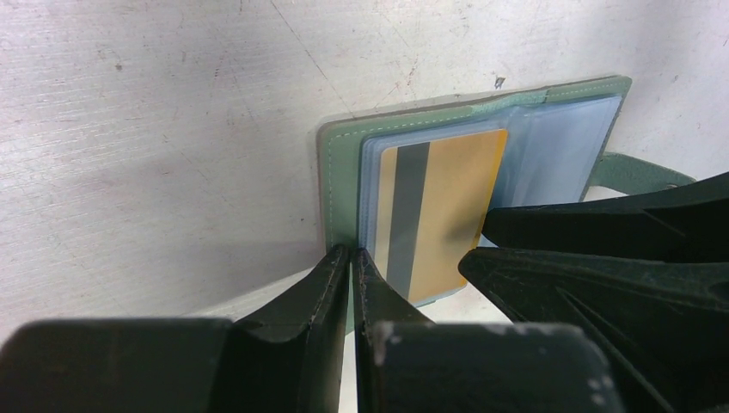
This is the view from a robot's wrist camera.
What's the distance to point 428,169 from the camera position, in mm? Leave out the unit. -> 142
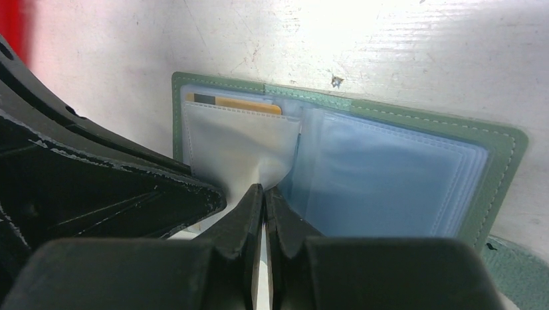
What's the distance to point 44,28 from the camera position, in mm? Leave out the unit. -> 219
